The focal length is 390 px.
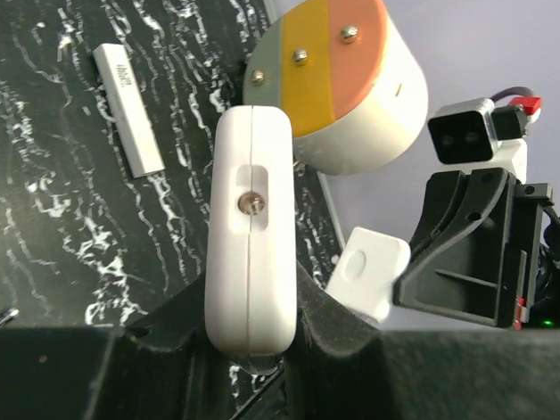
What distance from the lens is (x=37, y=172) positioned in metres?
0.357

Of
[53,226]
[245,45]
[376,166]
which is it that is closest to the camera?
[53,226]

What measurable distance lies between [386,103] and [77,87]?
0.374 meters

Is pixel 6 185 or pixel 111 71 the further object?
pixel 111 71

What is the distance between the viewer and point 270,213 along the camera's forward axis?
7.5 centimetres

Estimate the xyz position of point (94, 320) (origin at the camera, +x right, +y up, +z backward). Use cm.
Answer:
(-18.5, -11.1, -37.5)

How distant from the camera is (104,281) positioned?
0.391 meters

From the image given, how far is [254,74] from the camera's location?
22.98 inches

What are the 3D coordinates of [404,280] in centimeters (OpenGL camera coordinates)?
(6.6, -3.8, -20.8)

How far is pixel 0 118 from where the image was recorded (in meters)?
0.340

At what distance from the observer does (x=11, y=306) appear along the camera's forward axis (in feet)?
1.044

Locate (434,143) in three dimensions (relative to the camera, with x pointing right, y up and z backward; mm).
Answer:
(121, 53, -308)

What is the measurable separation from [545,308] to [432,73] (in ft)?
1.687

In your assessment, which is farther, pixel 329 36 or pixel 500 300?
pixel 329 36

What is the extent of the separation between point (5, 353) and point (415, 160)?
793 millimetres

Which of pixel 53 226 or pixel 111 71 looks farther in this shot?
pixel 111 71

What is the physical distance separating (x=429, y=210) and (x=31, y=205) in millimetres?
343

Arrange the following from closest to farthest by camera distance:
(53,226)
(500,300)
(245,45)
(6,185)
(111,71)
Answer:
1. (500,300)
2. (6,185)
3. (53,226)
4. (111,71)
5. (245,45)

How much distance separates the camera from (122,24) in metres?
0.473

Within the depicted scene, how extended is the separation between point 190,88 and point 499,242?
1.474 ft

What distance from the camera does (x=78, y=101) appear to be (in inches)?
16.00

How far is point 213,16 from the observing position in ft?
2.048
